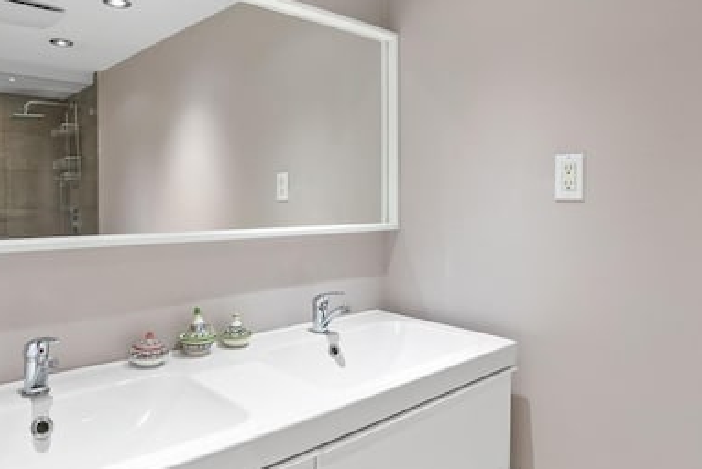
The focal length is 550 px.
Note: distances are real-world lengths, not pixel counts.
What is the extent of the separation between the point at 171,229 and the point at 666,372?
127cm

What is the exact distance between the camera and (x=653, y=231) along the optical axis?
55.9 inches

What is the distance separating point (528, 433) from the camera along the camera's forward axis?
1.69 m

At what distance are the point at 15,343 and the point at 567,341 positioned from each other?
4.57 ft

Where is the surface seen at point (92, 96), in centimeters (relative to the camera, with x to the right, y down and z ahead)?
(-62, -33, 124)

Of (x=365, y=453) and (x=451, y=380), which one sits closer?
(x=365, y=453)

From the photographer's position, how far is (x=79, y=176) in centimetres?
123

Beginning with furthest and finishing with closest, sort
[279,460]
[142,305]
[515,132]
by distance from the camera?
[515,132] → [142,305] → [279,460]

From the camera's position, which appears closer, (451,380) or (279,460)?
(279,460)

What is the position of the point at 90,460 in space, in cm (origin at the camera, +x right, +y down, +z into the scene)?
(-53, 45, 109)

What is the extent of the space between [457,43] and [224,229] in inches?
37.6

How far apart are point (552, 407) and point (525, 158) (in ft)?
2.32

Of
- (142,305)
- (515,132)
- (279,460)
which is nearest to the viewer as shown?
(279,460)

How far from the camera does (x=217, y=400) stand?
1144 mm

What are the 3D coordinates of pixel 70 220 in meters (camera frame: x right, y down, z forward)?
(-0.65, -0.03, 1.22)

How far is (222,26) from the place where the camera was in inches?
57.8

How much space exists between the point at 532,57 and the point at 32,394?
1.53 metres

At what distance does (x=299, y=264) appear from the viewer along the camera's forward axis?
5.75 feet

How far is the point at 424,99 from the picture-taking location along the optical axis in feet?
6.14

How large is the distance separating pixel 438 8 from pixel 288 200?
82 centimetres

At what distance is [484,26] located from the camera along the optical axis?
66.7 inches

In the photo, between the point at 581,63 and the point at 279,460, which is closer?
the point at 279,460

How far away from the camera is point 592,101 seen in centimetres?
150
